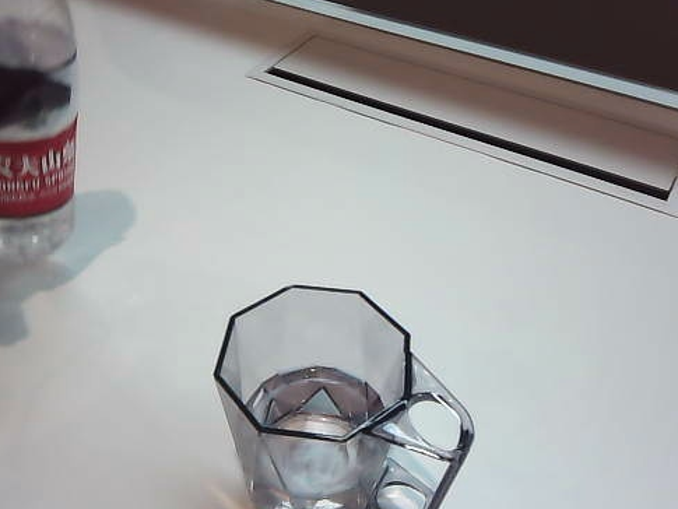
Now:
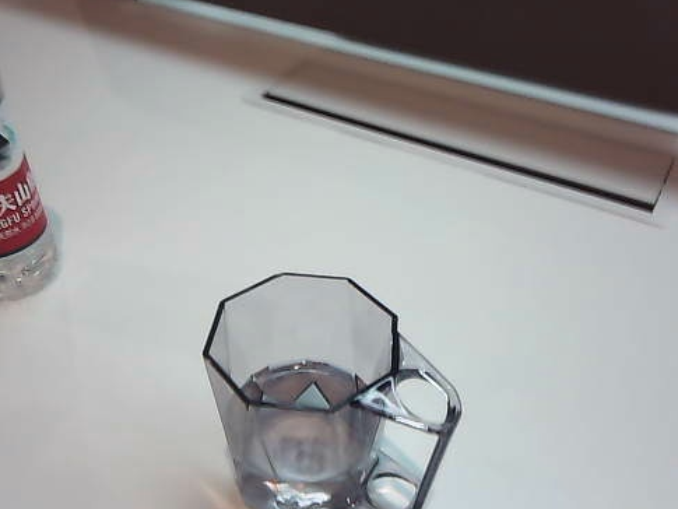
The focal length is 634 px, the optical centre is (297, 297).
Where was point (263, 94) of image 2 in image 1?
[268, 69]
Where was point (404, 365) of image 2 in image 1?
[417, 388]
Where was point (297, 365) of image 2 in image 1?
[306, 371]
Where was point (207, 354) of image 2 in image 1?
[218, 375]
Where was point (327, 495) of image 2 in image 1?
[337, 504]
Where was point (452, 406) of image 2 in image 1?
[464, 429]
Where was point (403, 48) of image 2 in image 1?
[411, 19]
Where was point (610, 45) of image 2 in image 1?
[627, 22]
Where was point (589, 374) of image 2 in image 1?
[598, 373]
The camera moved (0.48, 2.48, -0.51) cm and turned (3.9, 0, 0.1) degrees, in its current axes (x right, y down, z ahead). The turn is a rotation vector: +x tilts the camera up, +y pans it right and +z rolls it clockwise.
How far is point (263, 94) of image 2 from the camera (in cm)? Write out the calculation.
Match in image 1: (268, 69)
Lens distortion: small
Without the rotation = (268, 69) rotated by (-3.9, 0, -0.1) degrees = (268, 117)
Shift in y = 117 - 94 = 23 px
Pixels from centre = 117 - 297 = -180 px
Depth = (focal length × move down - pixels from centre × move ahead) / shift = (634 × 2.48 - (-180) × (-0.51)) / 23 = (1572.32 - 91.8) / 23 = 1480.52 / 23 = 64.4 cm
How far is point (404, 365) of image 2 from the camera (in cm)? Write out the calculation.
Match in image 1: (417, 388)
Lens distortion: small
Without the rotation = (417, 388) rotated by (-3.9, 0, -0.1) degrees = (419, 432)
Shift in y = 432 - 365 = 67 px
Pixels from centre = 432 - 297 = 135 px
Depth = (focal length × move down - pixels from centre × move ahead) / shift = (634 × 2.48 - 135 × (-0.51)) / 67 = (1572.32 - (-68.85)) / 67 = 1641.17 / 67 = 24.5 cm
